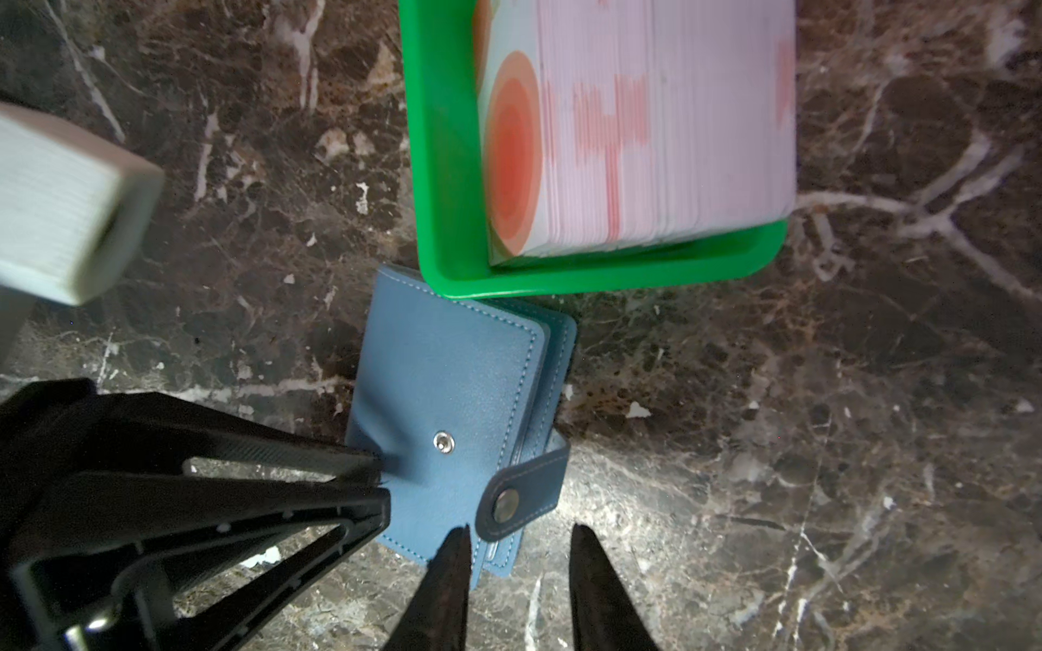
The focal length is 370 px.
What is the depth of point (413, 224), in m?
0.153
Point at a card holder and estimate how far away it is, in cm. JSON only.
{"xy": [461, 364], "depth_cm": 13.3}
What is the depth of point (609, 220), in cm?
9.0
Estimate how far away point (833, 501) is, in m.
0.126
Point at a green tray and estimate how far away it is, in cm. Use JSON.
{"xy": [457, 269], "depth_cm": 11.6}
